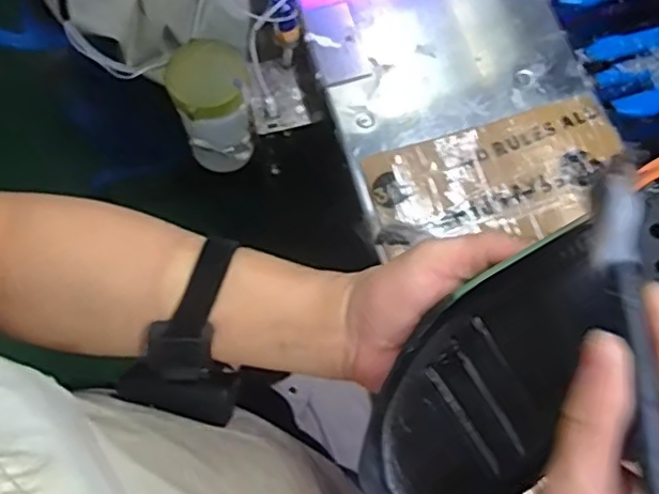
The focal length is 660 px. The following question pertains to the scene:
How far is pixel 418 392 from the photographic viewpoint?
0.353 m

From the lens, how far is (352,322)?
375 mm

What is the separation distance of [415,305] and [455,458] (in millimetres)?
81

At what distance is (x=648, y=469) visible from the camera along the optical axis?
22.4 centimetres

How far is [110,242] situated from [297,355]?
0.418ft

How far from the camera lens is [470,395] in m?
0.343

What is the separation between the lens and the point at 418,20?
629mm

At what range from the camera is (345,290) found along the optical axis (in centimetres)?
38.3

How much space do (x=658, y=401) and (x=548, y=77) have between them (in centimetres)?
43.4

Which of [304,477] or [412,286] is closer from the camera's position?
[412,286]

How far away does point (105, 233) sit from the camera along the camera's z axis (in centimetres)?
40.2

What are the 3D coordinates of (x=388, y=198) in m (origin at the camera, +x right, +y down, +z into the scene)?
(0.051, -0.042, 0.557)

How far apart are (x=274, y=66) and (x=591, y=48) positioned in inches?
12.88

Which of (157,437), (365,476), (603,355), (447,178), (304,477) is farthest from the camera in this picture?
(447,178)

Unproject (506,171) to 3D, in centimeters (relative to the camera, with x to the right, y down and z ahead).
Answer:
(15.4, -6.6, 55.9)

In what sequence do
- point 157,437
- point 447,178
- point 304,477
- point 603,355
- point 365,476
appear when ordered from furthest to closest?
point 447,178
point 304,477
point 157,437
point 365,476
point 603,355

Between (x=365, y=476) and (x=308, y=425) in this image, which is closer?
(x=365, y=476)

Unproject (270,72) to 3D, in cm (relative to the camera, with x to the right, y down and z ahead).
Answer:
(-6.0, -18.1, 68.1)

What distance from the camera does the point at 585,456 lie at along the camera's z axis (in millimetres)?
237

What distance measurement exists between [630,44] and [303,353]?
0.497 m

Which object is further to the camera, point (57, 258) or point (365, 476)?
point (57, 258)

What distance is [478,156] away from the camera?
56.6 centimetres
